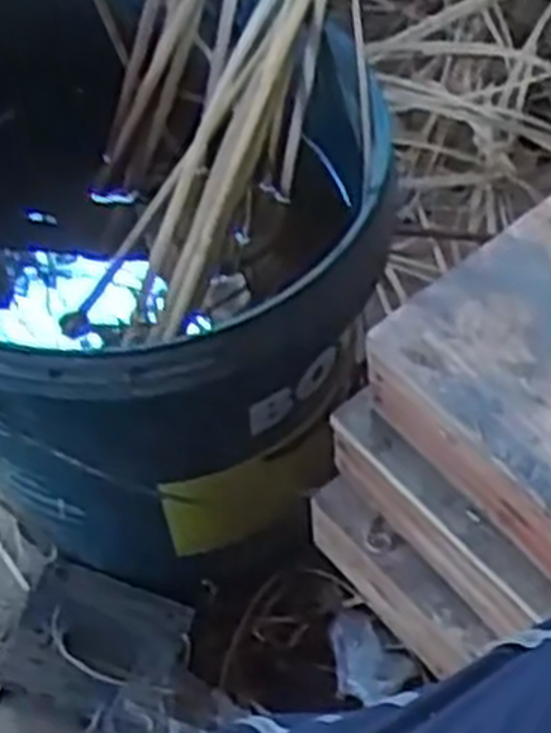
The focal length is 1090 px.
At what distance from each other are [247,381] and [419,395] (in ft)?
0.319

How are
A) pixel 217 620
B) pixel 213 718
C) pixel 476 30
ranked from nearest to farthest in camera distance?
pixel 213 718, pixel 217 620, pixel 476 30

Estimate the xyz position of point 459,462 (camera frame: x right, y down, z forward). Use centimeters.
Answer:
(9.2, 4.8, 53.9)

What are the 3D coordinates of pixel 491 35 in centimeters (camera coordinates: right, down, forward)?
(19.6, -29.2, 103.6)

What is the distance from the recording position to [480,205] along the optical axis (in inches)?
36.92

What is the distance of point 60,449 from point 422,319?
7.96 inches

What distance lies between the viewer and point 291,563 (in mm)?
794

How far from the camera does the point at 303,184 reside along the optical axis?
2.312ft

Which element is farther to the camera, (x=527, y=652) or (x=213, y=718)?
(x=213, y=718)

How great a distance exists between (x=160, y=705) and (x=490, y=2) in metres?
0.714

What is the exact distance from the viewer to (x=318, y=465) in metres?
0.695

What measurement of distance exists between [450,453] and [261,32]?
0.926 feet

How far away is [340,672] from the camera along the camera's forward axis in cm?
75.6

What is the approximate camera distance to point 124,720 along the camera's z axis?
68.9cm

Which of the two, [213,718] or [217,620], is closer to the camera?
[213,718]

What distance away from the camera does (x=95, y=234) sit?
2.562 ft

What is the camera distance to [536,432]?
50.0cm

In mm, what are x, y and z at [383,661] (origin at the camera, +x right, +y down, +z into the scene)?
(75, 207, 746)

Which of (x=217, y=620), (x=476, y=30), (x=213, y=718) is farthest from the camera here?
(x=476, y=30)

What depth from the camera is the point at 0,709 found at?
29.61 inches

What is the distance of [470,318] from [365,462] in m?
0.111

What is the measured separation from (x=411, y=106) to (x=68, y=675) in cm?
58.2

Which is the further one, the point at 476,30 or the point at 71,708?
the point at 476,30
